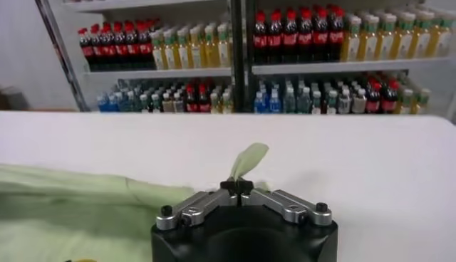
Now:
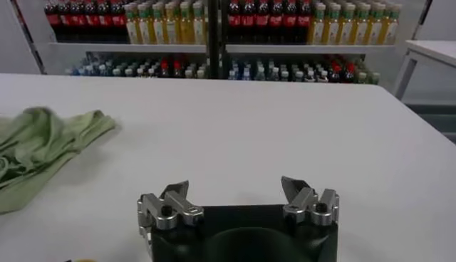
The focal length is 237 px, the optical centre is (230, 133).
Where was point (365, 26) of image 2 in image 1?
[410, 38]
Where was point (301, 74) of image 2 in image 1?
[335, 94]
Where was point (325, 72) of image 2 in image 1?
[363, 91]
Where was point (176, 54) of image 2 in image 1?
[201, 77]
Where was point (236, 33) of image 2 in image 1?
[262, 54]
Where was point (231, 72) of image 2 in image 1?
[258, 94]
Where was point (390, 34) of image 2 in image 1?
[442, 45]
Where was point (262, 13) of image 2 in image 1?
[290, 32]
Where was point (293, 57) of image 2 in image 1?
[326, 75]
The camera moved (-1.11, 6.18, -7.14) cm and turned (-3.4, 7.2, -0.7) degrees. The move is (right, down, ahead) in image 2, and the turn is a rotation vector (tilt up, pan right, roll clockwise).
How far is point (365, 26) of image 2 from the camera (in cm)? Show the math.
In image 1: (410, 38)
Lens distortion: small
Without the rotation = (410, 38) rotated by (3.4, -7.2, 0.7) degrees = (372, 32)
Shift in x = 372 - 365 = 7 px, too small to triangulate
Depth: about 117.5 cm
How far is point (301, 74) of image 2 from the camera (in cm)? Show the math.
In image 1: (335, 94)
Lens distortion: small
Without the rotation = (335, 94) rotated by (3.4, -7.2, 0.7) degrees = (303, 83)
Shift in y = 83 - 74 = 9 px, too small to triangulate
Depth: about 130.3 cm
